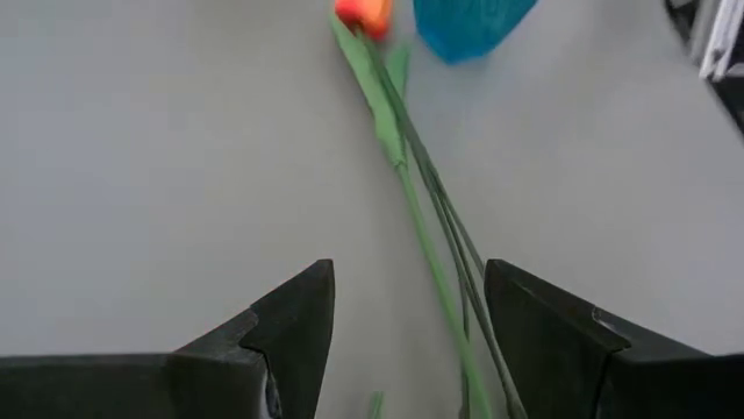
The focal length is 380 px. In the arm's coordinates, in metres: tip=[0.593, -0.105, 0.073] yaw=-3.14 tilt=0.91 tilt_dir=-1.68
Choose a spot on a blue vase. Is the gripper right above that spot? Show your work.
Blue vase: at (472, 23)
Where the gripper would land: (380, 333)
Offset right in the image ~ 0.051 m
Offset up in the image ~ 0.175 m
Image right, in the arm's axes = (cos(yaw), sin(yaw)) = (cos(-3.14), sin(-3.14)) = (-1.000, -0.002)
Image up, in the arm's axes = (-sin(yaw), cos(yaw)) = (0.002, -1.000)
Move = offset right * image right + offset up * image up = 0.051 * (-1.000, -0.002) + 0.175 * (0.002, -1.000) = (-0.051, -0.175) m
New position = tip + move = (0.593, -0.105) + (-0.051, -0.175) = (0.542, -0.280) m
Length of the move = sqrt((-0.051)**2 + (-0.175)**2) = 0.182 m
Lined up (within 0.02 m)? 0.182 >= 0.02, so no
